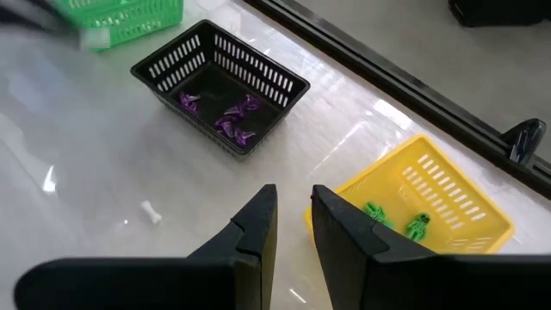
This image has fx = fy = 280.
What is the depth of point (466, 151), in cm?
33.8
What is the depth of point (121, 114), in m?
0.32
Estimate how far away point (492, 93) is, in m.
1.61
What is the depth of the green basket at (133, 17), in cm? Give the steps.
Real span ≈ 12.3 cm
Opposite edges: (77, 23), (179, 23)
Apparent span = 179 - 77 = 102 px
Distance = focal length · real span / apparent span = 280 · 12.3 / 102 = 33.8 cm
